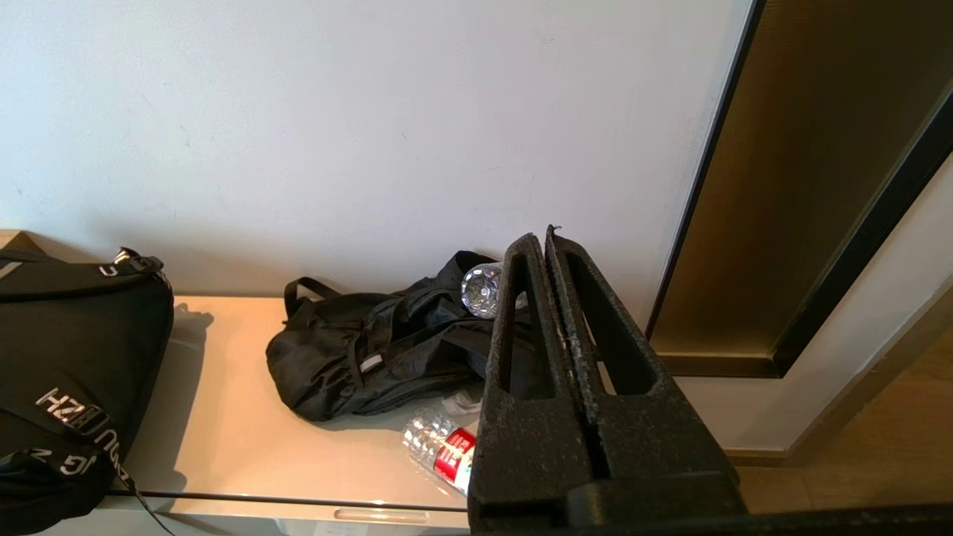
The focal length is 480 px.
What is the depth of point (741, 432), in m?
1.285
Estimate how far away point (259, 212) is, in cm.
74.5
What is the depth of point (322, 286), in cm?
83.7
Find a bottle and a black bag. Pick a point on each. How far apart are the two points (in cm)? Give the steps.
Bottle: at (438, 441), depth ≈ 62.0 cm
Black bag: at (84, 311), depth ≈ 63.8 cm
Offset across the image ≈ 50.5 cm
Depth offset = 63.8 - 62.0 = 1.8 cm
Total distance = √(offset across the image² + depth offset²) = √(50.5² + 1.8²) = 50.5 cm
